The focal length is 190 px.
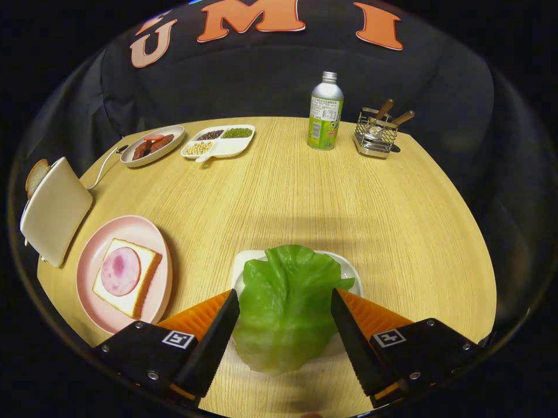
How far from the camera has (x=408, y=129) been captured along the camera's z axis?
0.510 metres

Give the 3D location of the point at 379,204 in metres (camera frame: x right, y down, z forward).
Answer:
(0.155, -0.010, 0.268)

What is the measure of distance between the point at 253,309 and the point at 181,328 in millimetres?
78

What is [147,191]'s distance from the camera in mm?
317

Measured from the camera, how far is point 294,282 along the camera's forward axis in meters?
0.155

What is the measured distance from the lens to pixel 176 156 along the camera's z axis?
0.391 meters

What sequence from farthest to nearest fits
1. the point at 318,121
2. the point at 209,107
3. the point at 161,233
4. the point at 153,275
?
the point at 209,107 → the point at 318,121 → the point at 161,233 → the point at 153,275

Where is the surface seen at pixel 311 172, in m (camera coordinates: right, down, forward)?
(0.055, -0.072, 0.321)

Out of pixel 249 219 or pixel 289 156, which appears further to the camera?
pixel 289 156

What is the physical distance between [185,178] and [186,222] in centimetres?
12.1

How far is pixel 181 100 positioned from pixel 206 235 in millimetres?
718

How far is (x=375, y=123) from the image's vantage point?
0.975 ft

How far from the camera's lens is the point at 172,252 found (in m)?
0.224

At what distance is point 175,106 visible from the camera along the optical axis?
0.612 meters

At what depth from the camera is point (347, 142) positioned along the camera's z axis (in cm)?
39.6

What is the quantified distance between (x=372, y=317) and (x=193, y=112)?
34.02 inches

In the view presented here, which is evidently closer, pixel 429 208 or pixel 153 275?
pixel 153 275

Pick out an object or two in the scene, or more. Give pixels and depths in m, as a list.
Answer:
- leafy greens (287, 308): 0.138 m
- bottle (325, 115): 0.307 m
- wooden counter (281, 191): 0.293 m
